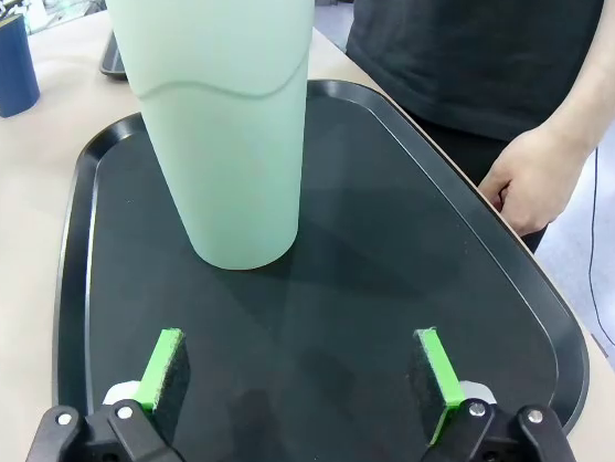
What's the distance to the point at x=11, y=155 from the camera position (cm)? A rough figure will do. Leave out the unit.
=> 33
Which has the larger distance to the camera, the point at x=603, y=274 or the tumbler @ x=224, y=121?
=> point at x=603, y=274
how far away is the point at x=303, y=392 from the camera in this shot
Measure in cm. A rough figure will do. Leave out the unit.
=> 17
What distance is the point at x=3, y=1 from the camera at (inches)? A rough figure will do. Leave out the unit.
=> 57
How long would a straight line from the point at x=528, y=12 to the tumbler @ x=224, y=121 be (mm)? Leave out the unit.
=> 296
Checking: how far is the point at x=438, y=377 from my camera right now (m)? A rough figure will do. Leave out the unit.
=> 0.10
